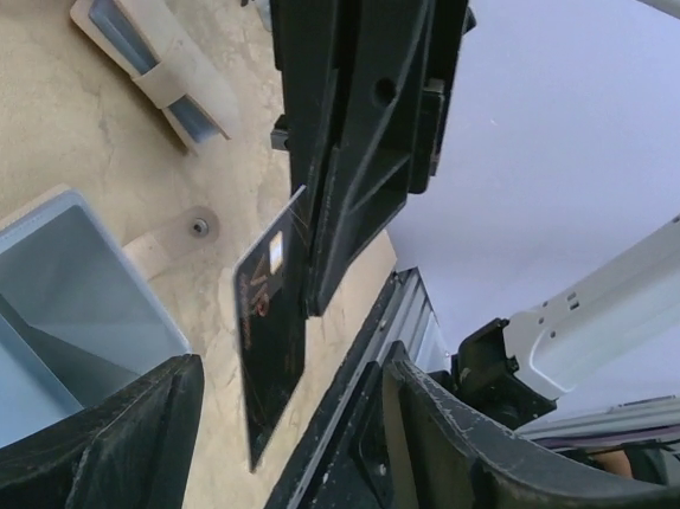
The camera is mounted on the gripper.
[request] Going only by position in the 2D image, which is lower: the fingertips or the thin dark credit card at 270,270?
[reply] the fingertips
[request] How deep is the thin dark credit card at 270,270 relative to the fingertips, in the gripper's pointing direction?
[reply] ~2.3 cm
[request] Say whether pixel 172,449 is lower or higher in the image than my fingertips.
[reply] lower
